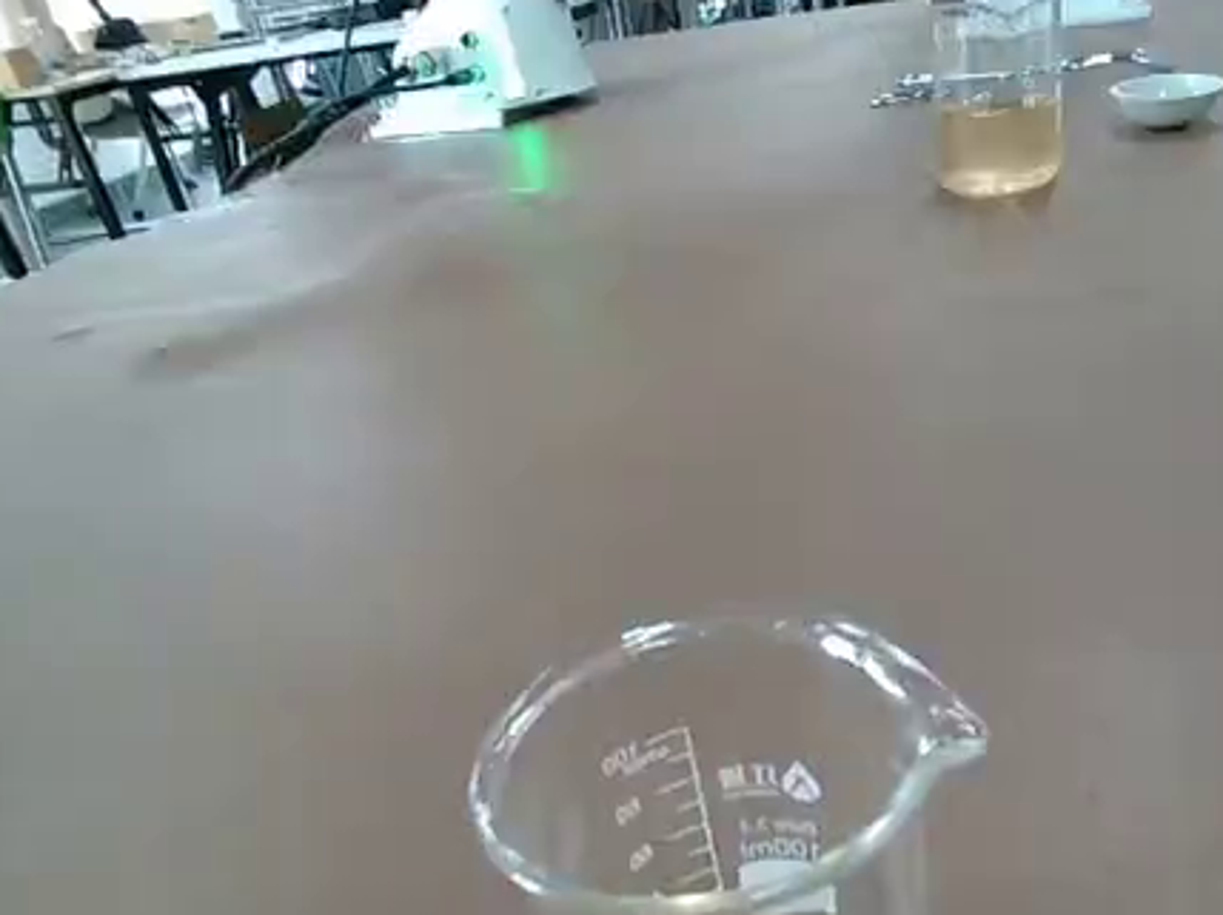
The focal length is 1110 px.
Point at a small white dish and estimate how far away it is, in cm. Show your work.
Pixel: (1153, 98)
Edges: (1116, 102), (1213, 102)
Span in pixels = 1213 - 1116 = 97 px
True span ≈ 5.7 cm
Depth = focal length * true span / span in pixels = 1110 * 5.7 / 97 = 65.2 cm
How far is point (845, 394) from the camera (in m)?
0.410
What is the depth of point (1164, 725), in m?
0.236
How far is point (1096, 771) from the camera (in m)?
0.228
